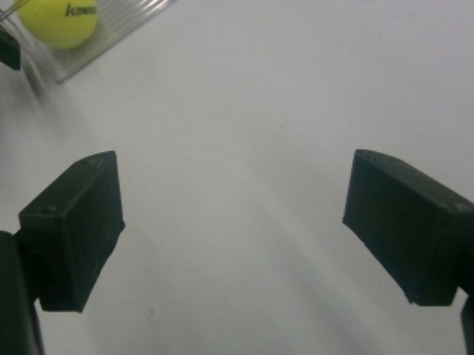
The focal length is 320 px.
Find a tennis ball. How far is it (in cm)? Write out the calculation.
Location: (58, 19)
Opposite edges: (24, 24), (95, 24)
Size in the image = 95 − 24 = 71 px
Real size ≈ 5.8 cm
Distance from the camera = focal length × real size / size in the image = 320 × 5.8 / 71 = 26.1 cm
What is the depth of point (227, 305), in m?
0.173
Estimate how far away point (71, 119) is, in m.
0.275
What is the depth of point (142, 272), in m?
0.195
